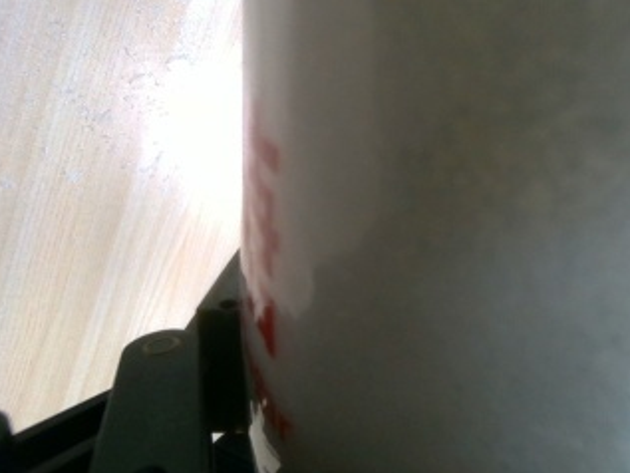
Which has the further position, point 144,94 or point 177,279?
point 177,279

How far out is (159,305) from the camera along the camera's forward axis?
0.281 metres

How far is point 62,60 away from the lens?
169 mm

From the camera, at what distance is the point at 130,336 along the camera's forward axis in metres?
0.263

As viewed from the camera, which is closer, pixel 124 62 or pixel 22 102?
pixel 22 102

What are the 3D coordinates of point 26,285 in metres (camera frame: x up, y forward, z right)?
(-0.020, 0.186, -0.117)

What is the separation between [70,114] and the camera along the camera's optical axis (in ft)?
0.590

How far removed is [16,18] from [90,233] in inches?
3.61

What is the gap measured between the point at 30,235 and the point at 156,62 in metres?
0.096

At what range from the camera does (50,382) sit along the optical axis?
21.5 cm

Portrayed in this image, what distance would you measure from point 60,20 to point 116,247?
106 mm

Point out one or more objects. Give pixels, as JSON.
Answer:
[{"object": "pouch", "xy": [507, 237]}]

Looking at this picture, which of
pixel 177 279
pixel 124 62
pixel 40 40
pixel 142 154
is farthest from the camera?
pixel 177 279

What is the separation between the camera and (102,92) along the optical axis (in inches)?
7.48

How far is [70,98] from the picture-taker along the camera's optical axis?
0.583 feet

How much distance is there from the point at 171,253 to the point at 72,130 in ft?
0.354

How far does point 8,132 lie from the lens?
0.159 metres

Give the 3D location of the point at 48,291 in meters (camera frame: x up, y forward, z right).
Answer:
(-0.024, 0.197, -0.115)
